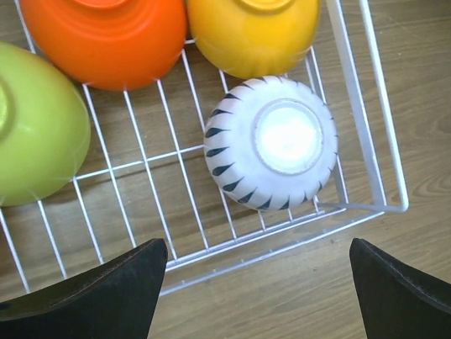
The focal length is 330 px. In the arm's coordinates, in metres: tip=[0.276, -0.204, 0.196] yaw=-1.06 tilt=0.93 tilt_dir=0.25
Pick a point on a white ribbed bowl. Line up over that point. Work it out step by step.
White ribbed bowl: pixel (270, 143)
Where the gripper would land: (206, 227)
Offset right in the picture ≈ 0.033 m
Offset up in the picture ≈ 0.064 m
Picture right, in the arm's axes = (cos(yaw), sin(yaw)) = (cos(-1.06), sin(-1.06)) = (0.489, -0.872)
Picture up, in the arm's axes = (-sin(yaw), cos(yaw)) = (0.872, 0.489)
Move = offset right × picture right + offset up × picture up = 0.033 × (0.489, -0.872) + 0.064 × (0.872, 0.489) = (0.072, 0.003) m
Target = tip + move = (0.276, -0.204) + (0.072, 0.003) = (0.348, -0.201) m
Distance to move = √(0.072² + 0.003²) = 0.072 m
Lined up to begin with (within 0.02 m)? 0.072 ≥ 0.02, so no
